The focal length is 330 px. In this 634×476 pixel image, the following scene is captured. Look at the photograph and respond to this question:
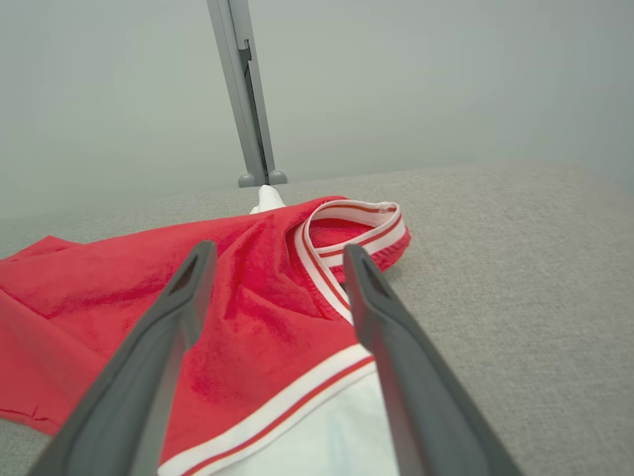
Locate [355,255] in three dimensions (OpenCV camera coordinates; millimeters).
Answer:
(12, 5, 103)

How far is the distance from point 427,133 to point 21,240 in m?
0.700

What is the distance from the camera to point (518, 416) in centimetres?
18.2

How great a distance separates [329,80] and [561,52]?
40.3cm

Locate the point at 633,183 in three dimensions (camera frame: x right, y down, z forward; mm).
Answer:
(689, -119, 741)

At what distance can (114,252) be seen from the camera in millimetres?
246

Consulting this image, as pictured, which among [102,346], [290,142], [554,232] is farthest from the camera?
[290,142]

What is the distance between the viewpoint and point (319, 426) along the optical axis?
166mm

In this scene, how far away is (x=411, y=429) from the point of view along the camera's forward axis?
62mm

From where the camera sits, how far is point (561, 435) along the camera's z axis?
0.174 metres

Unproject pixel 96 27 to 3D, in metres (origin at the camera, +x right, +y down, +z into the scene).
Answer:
(-0.394, -0.378, 0.522)

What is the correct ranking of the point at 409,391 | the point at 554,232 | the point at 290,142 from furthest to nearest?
the point at 290,142, the point at 554,232, the point at 409,391

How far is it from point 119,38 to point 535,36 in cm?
72.9

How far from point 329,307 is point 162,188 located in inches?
25.45

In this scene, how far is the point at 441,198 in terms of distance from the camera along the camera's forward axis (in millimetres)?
354

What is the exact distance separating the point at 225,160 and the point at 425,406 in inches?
27.41

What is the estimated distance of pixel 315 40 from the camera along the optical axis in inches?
21.94

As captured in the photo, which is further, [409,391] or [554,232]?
[554,232]

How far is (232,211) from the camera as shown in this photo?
36.6 centimetres

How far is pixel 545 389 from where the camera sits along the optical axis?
0.192 m

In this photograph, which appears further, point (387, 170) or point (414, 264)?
point (387, 170)

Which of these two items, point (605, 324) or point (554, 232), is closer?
point (605, 324)

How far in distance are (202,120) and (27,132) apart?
40.1 centimetres
